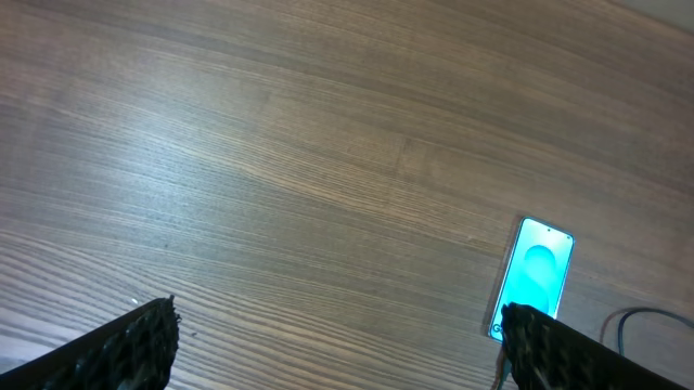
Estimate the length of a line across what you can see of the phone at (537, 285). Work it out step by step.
Actual span ≈ 7.0 cm
Edge pixels: (504, 276), (561, 292)
Span in the image = sqrt((561 - 504)^2 + (292 - 276)^2) = 59 px
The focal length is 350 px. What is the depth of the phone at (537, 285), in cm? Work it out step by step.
Distance = focal length * actual span / span in the image = 350 * 7.0 / 59 = 41.5 cm
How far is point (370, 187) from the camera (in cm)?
39.9
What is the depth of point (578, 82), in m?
0.459
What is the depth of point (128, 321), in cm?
7.8
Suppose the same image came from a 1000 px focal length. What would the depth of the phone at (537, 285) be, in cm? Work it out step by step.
Distance = focal length * actual span / span in the image = 1000 * 7.0 / 59 = 118.6 cm
